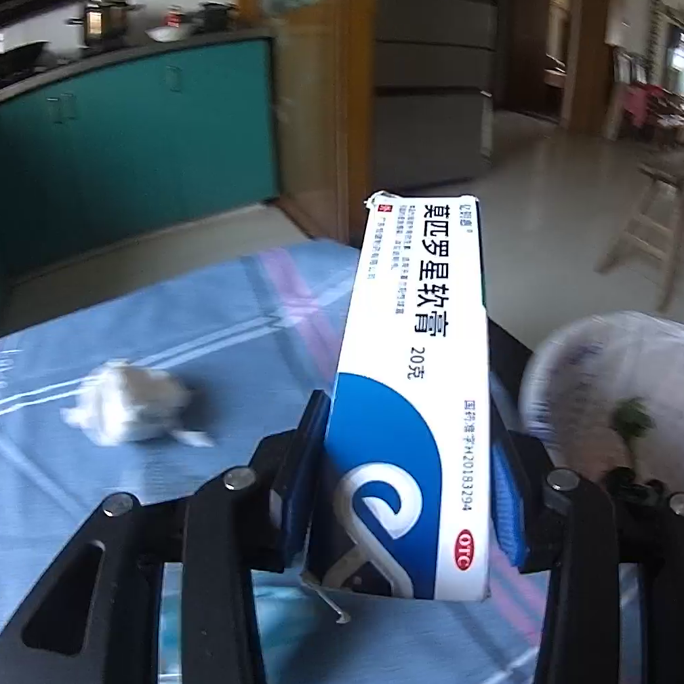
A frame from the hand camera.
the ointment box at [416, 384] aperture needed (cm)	4
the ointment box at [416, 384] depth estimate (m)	0.11
